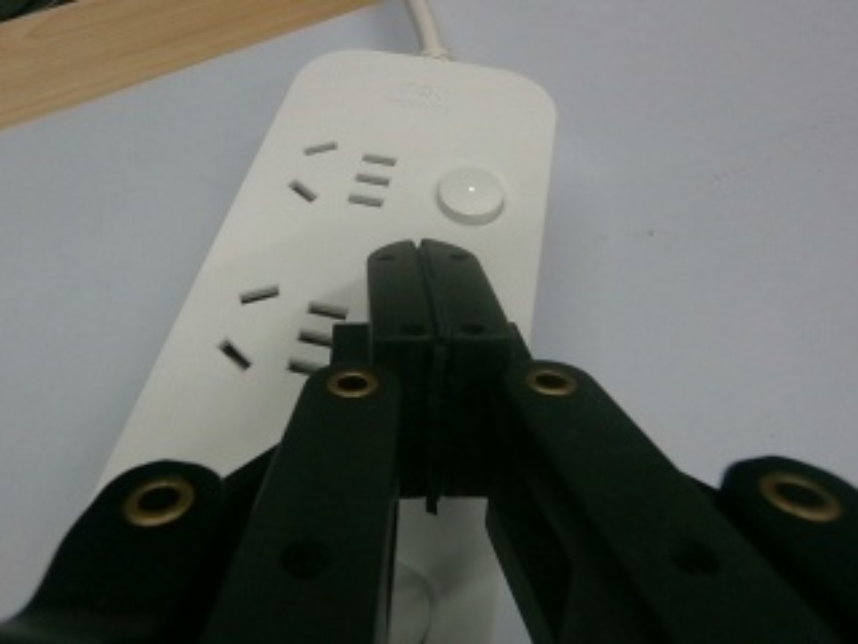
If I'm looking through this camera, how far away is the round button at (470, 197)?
~12.5 cm

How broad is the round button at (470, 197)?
~1.4 cm

